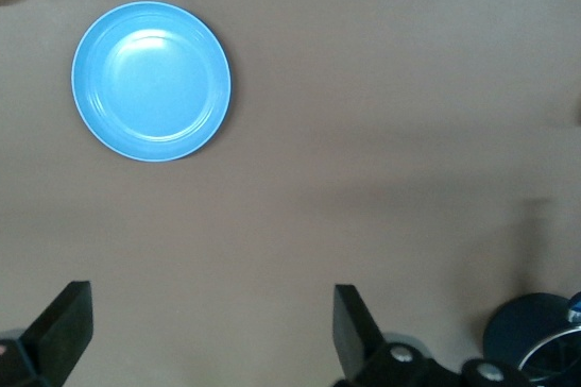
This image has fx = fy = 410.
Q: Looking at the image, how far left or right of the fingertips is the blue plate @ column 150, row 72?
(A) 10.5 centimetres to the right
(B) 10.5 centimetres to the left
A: B
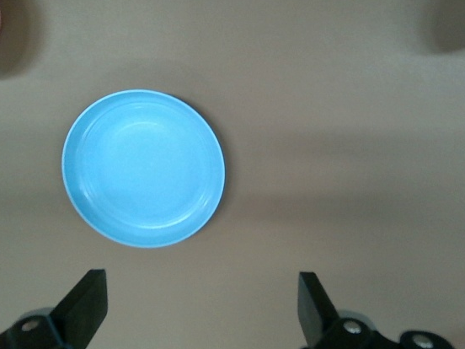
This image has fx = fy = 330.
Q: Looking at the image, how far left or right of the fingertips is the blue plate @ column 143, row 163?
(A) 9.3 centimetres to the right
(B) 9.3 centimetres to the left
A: B
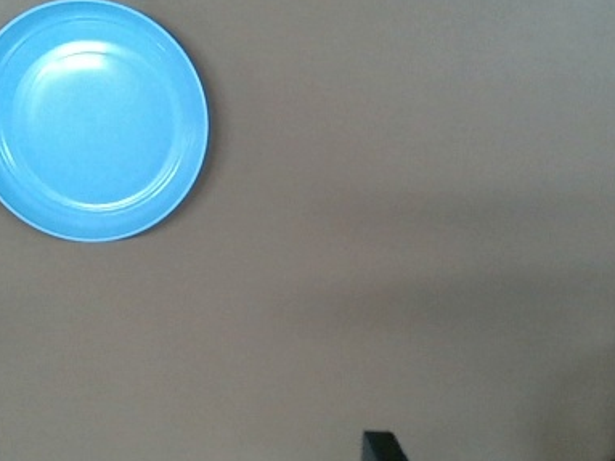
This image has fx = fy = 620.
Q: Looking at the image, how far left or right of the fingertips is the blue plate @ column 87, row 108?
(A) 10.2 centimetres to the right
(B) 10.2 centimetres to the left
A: B
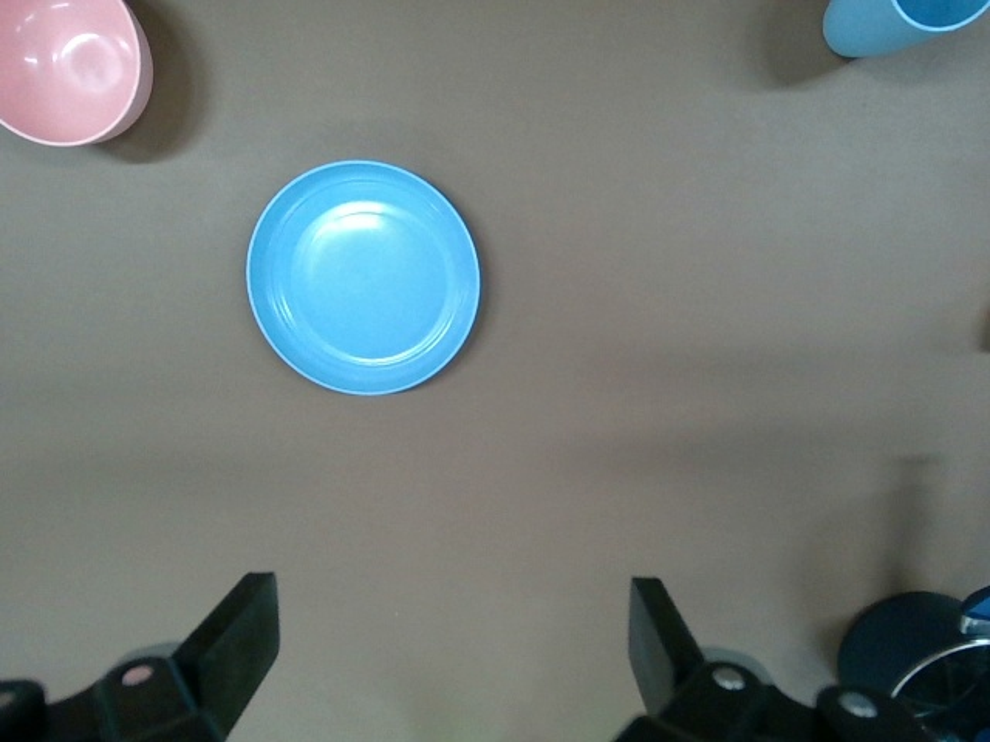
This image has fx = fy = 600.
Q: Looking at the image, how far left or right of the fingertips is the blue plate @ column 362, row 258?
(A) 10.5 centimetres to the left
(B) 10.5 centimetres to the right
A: A
